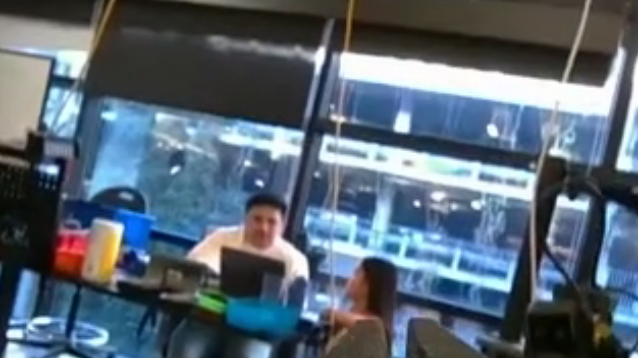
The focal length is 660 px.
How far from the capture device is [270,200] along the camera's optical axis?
274.7cm

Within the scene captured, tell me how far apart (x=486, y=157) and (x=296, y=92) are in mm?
1060

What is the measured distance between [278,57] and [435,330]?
3.62 meters

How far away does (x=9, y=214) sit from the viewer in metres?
2.33

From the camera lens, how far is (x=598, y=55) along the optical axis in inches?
124.55

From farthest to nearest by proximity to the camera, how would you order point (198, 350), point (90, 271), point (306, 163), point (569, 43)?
point (306, 163) > point (569, 43) > point (198, 350) > point (90, 271)

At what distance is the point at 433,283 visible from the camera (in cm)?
332.2

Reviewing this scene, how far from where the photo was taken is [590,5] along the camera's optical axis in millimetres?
3135

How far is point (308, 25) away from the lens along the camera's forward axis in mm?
3604

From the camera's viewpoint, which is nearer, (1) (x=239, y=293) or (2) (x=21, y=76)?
(1) (x=239, y=293)

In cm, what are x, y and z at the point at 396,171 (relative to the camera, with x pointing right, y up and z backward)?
(40.2, 3.3, -343.4)

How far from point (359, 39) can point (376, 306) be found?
1.58 metres

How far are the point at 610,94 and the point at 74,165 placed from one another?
94.60 inches

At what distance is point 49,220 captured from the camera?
2288 millimetres

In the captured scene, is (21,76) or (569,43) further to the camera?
(21,76)

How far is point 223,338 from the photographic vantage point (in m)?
2.60

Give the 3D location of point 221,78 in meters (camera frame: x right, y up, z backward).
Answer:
(-0.543, 0.555, -3.737)

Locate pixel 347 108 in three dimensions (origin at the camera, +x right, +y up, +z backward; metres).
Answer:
(0.152, 0.366, -3.532)

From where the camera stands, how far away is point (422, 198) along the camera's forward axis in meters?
3.38

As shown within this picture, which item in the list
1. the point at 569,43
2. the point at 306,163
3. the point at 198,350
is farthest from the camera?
the point at 306,163

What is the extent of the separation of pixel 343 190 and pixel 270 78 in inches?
29.07

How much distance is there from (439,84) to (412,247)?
84.1cm

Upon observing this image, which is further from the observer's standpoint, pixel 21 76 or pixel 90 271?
pixel 21 76
